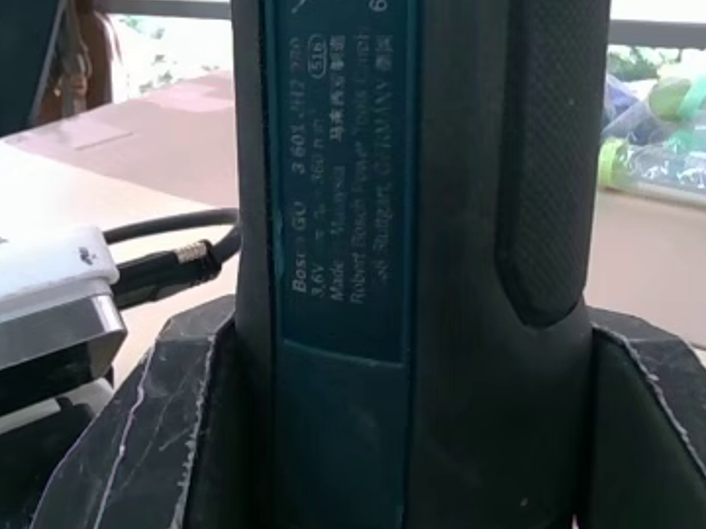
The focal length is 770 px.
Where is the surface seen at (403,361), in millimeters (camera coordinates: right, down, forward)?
(4, 9, 70)

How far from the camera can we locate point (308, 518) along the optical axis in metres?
0.079

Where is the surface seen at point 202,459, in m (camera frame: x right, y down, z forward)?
(-0.013, 0.016, 0.064)

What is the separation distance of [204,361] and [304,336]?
0.035 ft

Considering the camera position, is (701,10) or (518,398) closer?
(518,398)

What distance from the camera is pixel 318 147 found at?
67mm

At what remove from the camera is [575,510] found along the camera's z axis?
0.285 feet

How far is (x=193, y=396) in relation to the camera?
0.070 metres

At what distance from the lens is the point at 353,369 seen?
71mm

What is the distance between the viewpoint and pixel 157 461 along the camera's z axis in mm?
63

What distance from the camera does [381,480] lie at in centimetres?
7.4

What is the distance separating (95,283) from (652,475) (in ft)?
0.454

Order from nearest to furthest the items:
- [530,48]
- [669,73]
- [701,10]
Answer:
[530,48], [669,73], [701,10]

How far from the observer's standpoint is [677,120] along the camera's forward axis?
0.563 metres

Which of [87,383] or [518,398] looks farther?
[87,383]

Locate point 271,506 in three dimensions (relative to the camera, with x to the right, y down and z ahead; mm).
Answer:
(-9, 26, 82)

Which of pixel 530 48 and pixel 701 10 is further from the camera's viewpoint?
pixel 701 10

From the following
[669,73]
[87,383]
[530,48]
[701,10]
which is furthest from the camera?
[701,10]

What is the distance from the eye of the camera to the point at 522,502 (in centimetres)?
7.7

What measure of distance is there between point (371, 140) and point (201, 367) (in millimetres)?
28

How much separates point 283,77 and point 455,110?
0.016 metres

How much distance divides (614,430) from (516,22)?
0.042 metres
